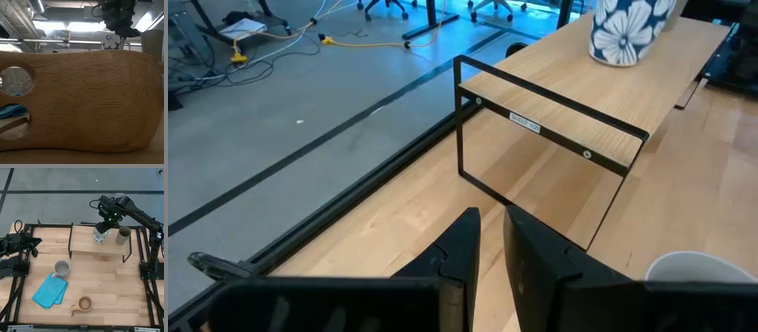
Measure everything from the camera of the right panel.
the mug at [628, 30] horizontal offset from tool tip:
17.7 centimetres to the right
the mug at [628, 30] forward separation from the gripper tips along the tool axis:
28.1 centimetres
